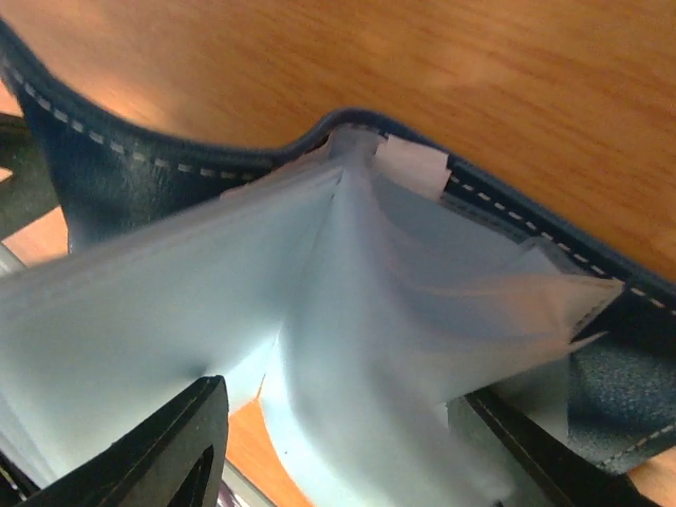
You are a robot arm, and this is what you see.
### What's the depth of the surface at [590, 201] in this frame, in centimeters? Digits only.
6.4

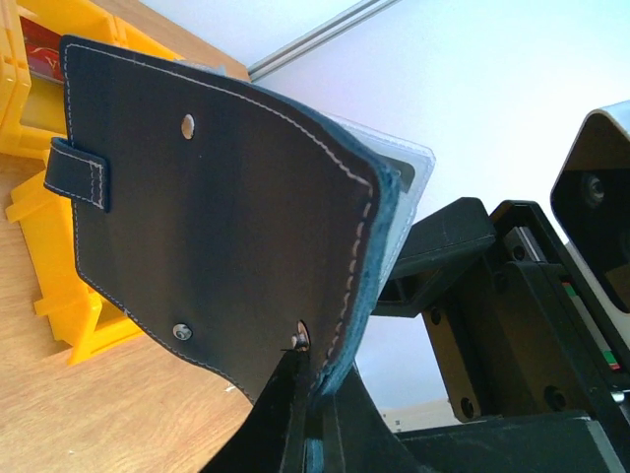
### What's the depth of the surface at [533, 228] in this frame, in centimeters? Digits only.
14.8

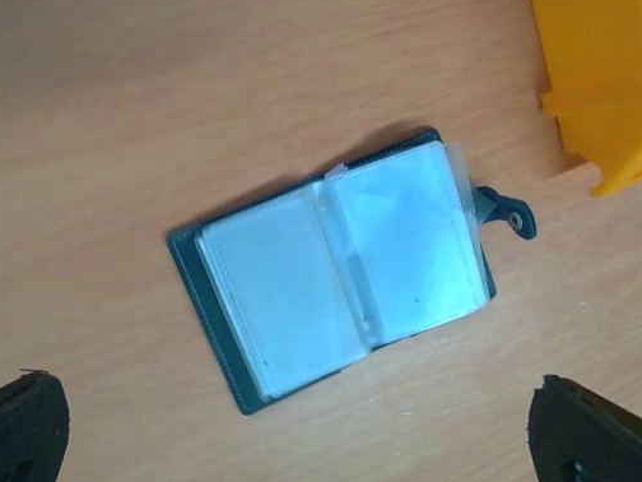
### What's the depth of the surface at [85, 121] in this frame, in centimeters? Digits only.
22.8

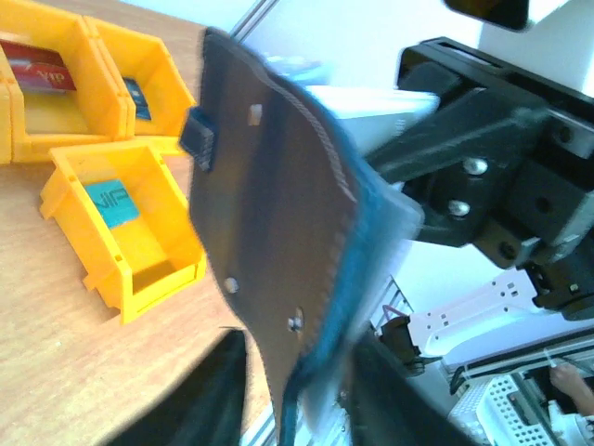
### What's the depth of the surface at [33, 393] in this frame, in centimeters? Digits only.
31.0

